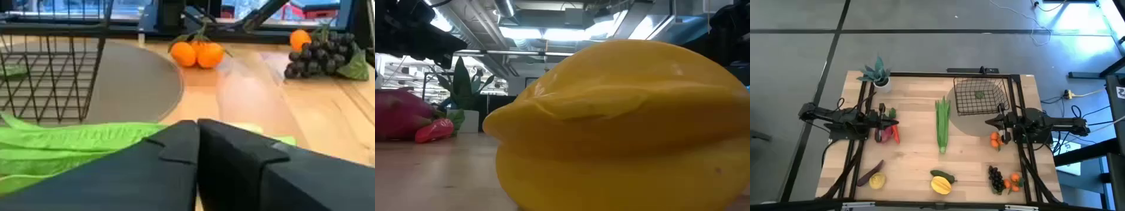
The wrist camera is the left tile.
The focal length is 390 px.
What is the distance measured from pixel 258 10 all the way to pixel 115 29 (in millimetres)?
283

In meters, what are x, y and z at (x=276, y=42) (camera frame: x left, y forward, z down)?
(-0.172, 0.766, -0.124)

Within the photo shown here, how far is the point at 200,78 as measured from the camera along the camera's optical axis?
0.600 meters

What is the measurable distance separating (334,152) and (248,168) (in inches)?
15.83

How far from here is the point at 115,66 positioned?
625mm

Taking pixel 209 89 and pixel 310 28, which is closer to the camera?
pixel 209 89

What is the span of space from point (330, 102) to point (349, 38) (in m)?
0.151

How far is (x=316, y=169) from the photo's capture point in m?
0.065

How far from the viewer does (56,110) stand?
47.1 cm

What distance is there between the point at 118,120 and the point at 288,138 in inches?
7.96

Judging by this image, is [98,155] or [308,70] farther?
[308,70]

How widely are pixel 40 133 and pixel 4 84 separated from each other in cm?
21.8

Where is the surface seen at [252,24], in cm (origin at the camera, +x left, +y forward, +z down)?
(-12.6, 76.0, -15.9)

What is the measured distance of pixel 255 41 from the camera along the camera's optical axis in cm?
76.4

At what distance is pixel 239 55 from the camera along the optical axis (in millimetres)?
699

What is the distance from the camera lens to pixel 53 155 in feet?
1.160

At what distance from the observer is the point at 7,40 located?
0.720 meters

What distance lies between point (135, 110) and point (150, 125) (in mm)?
114

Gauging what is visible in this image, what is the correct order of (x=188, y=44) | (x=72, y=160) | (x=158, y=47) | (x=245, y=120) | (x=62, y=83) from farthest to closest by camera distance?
(x=158, y=47), (x=188, y=44), (x=62, y=83), (x=245, y=120), (x=72, y=160)

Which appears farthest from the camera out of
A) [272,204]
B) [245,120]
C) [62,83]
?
[62,83]

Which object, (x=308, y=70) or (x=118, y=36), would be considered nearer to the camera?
(x=308, y=70)

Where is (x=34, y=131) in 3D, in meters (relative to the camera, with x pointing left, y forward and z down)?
(0.153, 0.381, 0.026)

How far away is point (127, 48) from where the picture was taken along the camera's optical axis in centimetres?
70.2
